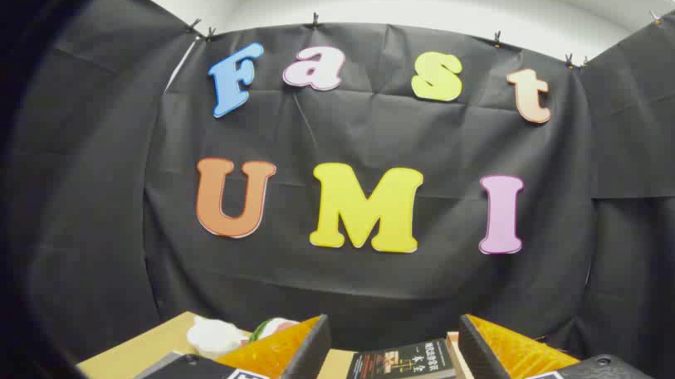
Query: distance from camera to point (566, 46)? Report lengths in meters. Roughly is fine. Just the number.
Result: 0.80
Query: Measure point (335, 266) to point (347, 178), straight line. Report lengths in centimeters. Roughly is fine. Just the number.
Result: 32
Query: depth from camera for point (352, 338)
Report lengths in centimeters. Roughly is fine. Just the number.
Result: 77
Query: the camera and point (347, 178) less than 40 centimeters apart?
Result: No
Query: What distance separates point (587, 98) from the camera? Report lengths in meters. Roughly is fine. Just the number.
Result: 0.73
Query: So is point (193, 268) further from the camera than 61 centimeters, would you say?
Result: Yes
